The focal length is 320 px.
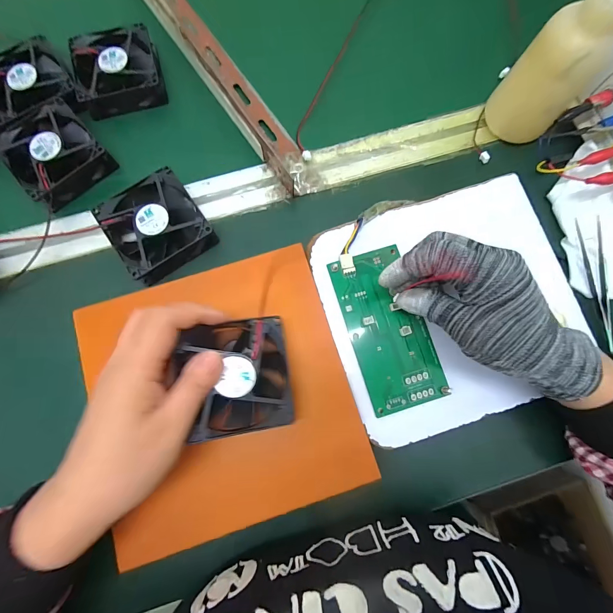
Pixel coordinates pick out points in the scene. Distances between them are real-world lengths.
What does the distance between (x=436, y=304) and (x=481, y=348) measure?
4.3cm

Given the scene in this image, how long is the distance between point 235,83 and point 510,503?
35.14 inches

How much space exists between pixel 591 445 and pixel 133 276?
0.386 meters

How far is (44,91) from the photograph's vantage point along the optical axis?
0.326m

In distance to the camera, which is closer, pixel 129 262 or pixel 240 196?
pixel 129 262

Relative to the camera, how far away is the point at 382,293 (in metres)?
0.280

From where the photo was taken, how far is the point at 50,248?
299 millimetres

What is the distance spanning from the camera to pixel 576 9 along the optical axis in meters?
0.241

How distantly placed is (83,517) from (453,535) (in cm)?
22.3

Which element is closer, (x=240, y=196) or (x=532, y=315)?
(x=532, y=315)

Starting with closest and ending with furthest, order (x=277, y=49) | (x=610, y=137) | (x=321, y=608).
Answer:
(x=321, y=608) → (x=610, y=137) → (x=277, y=49)

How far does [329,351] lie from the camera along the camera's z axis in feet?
0.893

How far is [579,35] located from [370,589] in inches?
15.94

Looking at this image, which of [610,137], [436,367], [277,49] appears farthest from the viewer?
[277,49]

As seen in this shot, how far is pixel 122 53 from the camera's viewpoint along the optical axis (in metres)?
0.323

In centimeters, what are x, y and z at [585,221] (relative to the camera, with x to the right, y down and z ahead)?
(25.6, -7.8, 29.7)

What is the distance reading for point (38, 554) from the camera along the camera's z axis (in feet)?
0.554

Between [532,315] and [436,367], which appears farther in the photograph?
[436,367]

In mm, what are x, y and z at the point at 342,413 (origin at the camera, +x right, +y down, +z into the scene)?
(29, 86, 260)

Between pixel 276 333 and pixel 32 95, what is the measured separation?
348 millimetres

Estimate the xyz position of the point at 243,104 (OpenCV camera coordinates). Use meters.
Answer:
(-0.066, -0.210, 0.334)

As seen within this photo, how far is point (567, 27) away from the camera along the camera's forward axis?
0.810ft

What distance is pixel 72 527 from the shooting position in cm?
17.7
